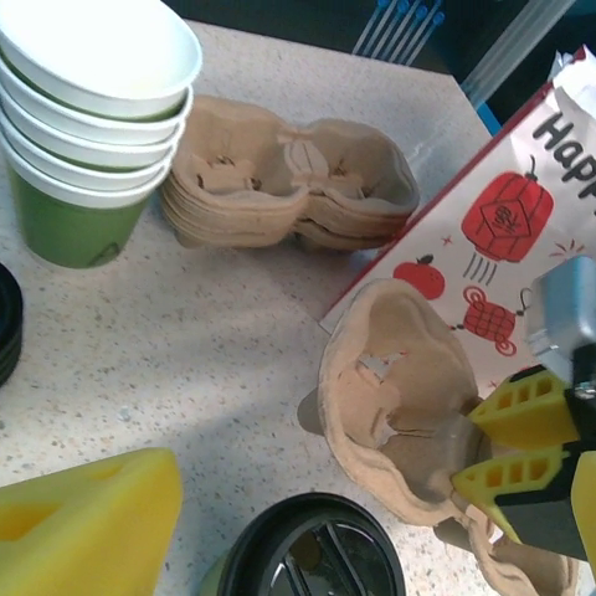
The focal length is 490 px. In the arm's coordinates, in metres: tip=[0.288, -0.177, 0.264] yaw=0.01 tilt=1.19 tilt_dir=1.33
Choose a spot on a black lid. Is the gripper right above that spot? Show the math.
Black lid: pixel (304, 554)
Where the gripper would land: (137, 589)
Offset right in the picture ≈ 0.046 m
Offset up in the picture ≈ 0.008 m
Picture right, in the arm's axes = (cos(yaw), sin(yaw)) = (cos(0.01), sin(0.01)) = (1.000, 0.010)
Picture up, in the arm's axes = (-sin(yaw), cos(yaw)) = (-0.010, 1.000)
Move = offset right * picture right + offset up * picture up = 0.046 * (1.000, 0.010) + 0.008 * (-0.010, 1.000) = (0.046, 0.008) m
Goal = tip + move = (0.288, -0.177) + (0.046, 0.008) = (0.334, -0.169) m
Length of the move = sqrt(0.046^2 + 0.008^2) = 0.047 m
Lined up (within 0.02 m)? 0.047 >= 0.02, so no
